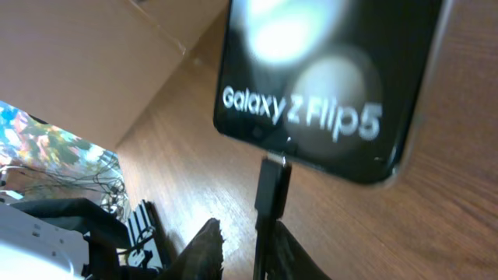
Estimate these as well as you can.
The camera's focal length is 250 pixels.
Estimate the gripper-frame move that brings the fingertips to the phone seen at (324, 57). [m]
right: 0.021 m, up: 0.063 m, back: 0.001 m
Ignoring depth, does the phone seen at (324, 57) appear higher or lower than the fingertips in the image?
higher
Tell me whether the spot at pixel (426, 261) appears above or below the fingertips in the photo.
below
